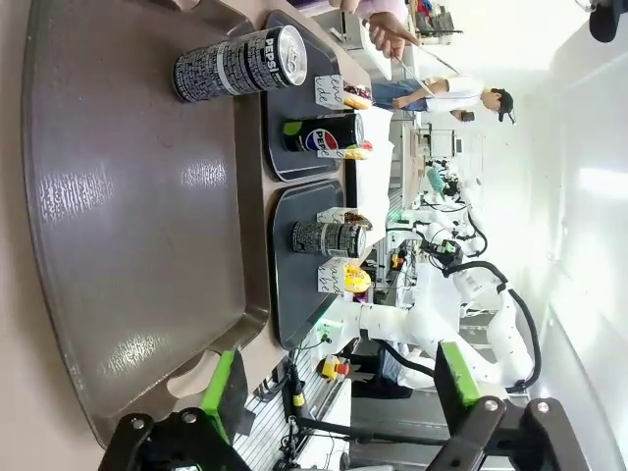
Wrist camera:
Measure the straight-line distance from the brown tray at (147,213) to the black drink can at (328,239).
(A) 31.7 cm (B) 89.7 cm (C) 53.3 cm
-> (A)
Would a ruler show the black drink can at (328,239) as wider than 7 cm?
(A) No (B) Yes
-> (A)
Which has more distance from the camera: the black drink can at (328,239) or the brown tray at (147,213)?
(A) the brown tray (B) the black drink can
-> (B)
